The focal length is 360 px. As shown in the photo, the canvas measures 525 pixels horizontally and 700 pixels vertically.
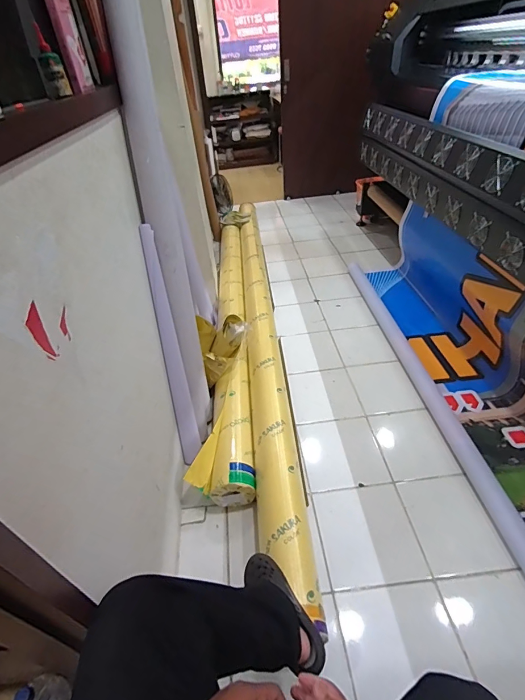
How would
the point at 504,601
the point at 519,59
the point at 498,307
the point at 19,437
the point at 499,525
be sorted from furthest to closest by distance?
the point at 519,59
the point at 498,307
the point at 499,525
the point at 504,601
the point at 19,437

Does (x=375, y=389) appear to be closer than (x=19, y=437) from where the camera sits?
No

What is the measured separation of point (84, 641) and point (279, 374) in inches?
43.21

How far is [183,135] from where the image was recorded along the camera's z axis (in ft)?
5.04

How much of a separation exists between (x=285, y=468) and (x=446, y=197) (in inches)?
53.15

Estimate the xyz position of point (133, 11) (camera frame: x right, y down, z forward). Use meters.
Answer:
(-0.370, -0.970, 0.964)

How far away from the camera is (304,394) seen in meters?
1.60

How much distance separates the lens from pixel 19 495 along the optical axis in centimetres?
47.1

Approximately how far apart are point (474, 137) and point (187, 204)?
49.06 inches

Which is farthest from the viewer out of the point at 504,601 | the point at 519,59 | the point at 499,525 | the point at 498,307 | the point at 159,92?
the point at 519,59

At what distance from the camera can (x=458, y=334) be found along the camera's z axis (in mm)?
1837

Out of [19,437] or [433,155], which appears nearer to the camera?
[19,437]

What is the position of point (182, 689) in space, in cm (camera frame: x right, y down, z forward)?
(-12.3, 51.1, 55.7)

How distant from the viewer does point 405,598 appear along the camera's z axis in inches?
41.29

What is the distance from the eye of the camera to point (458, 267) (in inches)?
68.92

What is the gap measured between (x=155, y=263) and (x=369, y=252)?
1.87 meters

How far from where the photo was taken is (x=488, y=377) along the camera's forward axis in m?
1.60

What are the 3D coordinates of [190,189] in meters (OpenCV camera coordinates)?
(-0.350, -0.771, 1.666)

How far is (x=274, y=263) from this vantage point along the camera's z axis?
2.49 meters

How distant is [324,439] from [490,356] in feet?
2.82

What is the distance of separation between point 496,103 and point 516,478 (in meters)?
1.47

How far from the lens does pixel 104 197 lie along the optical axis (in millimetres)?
862

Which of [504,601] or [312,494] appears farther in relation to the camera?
[312,494]
